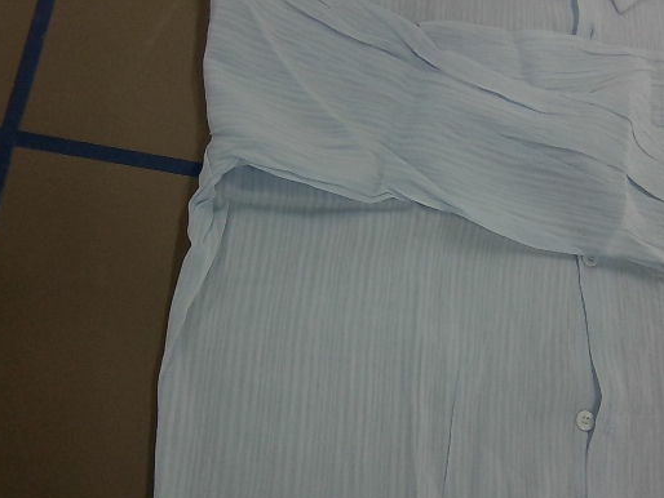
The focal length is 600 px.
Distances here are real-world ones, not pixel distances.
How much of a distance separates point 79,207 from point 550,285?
30.1cm

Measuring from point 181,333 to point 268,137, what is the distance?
0.132 meters

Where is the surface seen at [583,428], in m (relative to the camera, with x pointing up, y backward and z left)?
(-0.114, -0.377, -0.159)

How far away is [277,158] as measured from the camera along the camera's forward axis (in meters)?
0.368

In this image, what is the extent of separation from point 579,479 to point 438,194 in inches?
7.83

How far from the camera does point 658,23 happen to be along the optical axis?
0.499 metres

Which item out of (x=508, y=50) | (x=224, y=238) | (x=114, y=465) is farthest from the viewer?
(x=508, y=50)

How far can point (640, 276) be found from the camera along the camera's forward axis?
0.420 m

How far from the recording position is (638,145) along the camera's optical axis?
1.463ft

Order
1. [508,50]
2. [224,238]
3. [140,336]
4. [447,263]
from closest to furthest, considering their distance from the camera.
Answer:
[140,336] → [224,238] → [447,263] → [508,50]

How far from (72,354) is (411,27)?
12.29 inches

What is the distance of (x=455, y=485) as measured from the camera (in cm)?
34.9

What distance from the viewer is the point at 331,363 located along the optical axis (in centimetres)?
35.3

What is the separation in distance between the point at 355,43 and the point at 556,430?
0.290 m

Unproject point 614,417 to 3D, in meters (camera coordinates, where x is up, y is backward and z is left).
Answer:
(-0.109, -0.384, -0.182)

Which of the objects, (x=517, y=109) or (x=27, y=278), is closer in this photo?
(x=27, y=278)

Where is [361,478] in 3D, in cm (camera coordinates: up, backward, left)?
(-13.0, -33.8, -1.7)

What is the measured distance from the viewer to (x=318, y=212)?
14.90 inches

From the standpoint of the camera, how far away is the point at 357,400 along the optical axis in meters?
0.351

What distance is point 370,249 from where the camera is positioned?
14.94 inches

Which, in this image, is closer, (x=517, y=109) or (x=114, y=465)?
(x=114, y=465)

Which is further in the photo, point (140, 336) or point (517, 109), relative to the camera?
point (517, 109)

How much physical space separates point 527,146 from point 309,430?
0.800 ft
